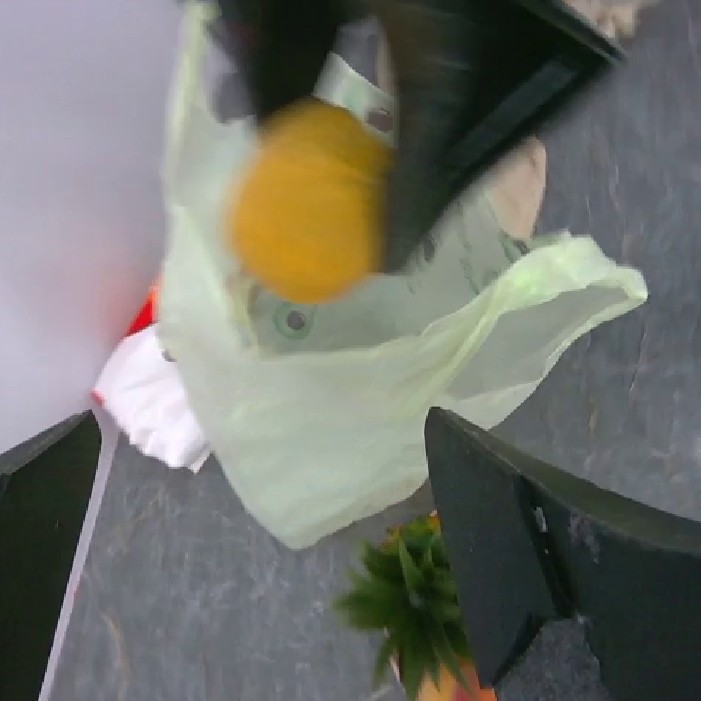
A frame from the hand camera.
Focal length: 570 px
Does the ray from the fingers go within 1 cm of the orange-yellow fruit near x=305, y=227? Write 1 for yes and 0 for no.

0

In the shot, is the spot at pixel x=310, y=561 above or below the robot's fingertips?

The spot at pixel x=310, y=561 appears below the robot's fingertips in the shot.

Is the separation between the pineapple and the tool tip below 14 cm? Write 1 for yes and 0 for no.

0

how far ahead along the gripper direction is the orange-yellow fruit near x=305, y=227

Along where the gripper points, the separation between its tips and the orange-yellow fruit near x=305, y=227 is 5.8 cm.

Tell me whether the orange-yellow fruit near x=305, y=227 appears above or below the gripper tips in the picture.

The orange-yellow fruit near x=305, y=227 appears above the gripper tips in the picture.

